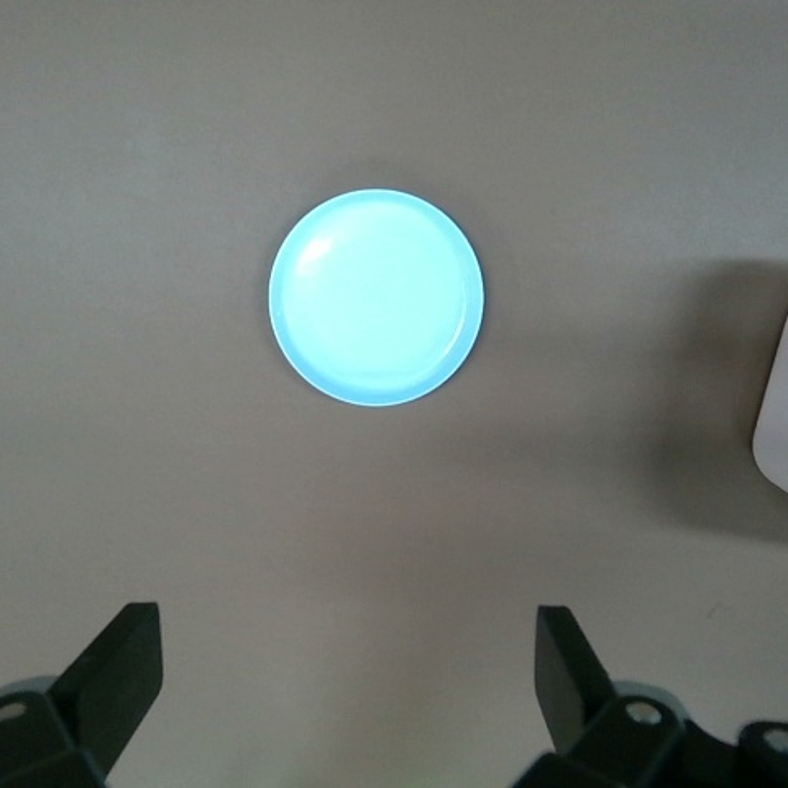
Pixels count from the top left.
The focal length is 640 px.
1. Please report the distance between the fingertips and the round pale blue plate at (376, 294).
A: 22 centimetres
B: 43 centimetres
B
